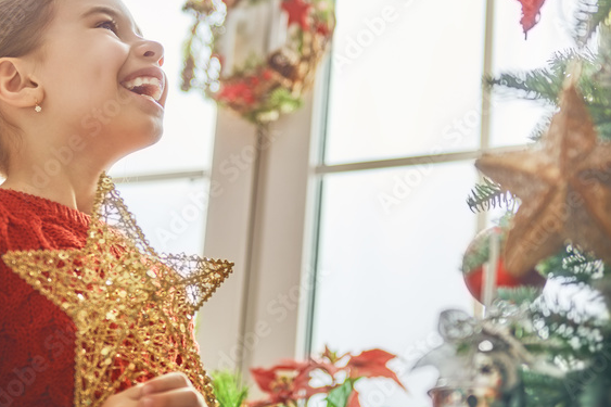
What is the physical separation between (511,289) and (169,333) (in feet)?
1.34

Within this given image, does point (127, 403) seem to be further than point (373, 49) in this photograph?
No

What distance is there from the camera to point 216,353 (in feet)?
5.14

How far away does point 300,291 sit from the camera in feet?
5.14

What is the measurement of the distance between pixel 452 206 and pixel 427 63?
253 mm

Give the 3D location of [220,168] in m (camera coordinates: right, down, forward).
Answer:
(-0.14, -0.06, 1.66)

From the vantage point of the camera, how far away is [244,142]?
1657 millimetres

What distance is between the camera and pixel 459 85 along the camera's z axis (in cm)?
159

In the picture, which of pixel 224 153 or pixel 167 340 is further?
pixel 224 153

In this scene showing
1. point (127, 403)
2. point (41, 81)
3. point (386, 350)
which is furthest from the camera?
point (386, 350)

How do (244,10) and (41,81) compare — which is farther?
(244,10)

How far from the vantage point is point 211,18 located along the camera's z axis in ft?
5.37

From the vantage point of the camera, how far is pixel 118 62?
118 cm

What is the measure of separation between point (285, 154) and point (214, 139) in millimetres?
134

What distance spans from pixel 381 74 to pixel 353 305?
1.30 feet

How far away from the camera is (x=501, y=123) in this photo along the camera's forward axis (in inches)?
60.3

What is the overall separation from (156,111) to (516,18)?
68cm

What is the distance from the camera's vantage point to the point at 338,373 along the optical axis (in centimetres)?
146

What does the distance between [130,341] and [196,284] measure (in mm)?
105

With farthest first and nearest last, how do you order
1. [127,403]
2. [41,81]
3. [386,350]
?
[386,350]
[41,81]
[127,403]

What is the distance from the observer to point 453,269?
1.51m

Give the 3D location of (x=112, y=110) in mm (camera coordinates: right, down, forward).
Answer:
(-228, -110, 1159)

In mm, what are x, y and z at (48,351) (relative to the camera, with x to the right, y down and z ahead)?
(-258, 148, 989)
